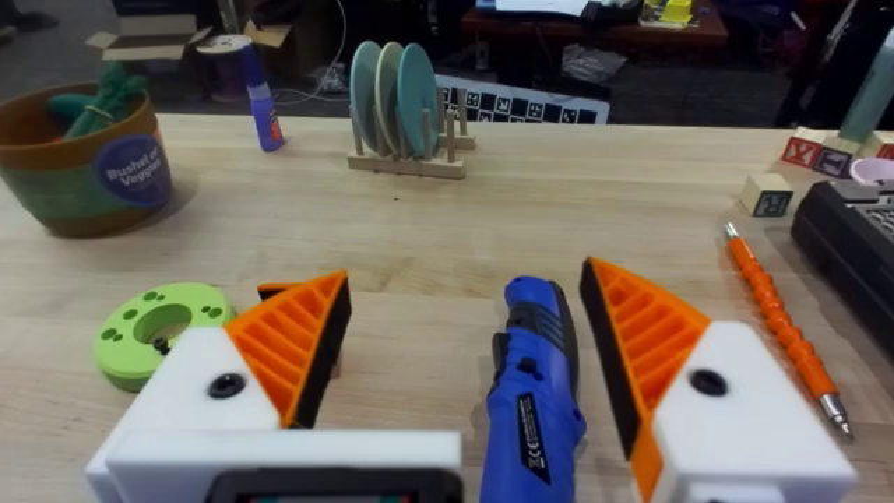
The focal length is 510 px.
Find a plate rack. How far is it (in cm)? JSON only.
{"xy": [405, 166], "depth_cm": 54.1}
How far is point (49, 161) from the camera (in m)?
0.403
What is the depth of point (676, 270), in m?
0.425
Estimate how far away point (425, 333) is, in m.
0.375
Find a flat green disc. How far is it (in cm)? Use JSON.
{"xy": [155, 329], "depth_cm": 37.4}
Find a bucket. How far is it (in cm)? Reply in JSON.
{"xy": [88, 166], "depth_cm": 42.2}
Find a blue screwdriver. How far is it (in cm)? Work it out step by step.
Pixel: (531, 379)
Edge pixels: (492, 388), (579, 394)
Size in pixels = sqrt((579 - 492)^2 + (394 - 388)^2) = 87 px
Physical size ≈ 5.2 cm
Depth = focal length * physical size / size in pixels = 510 * 5.2 / 87 = 30.5 cm
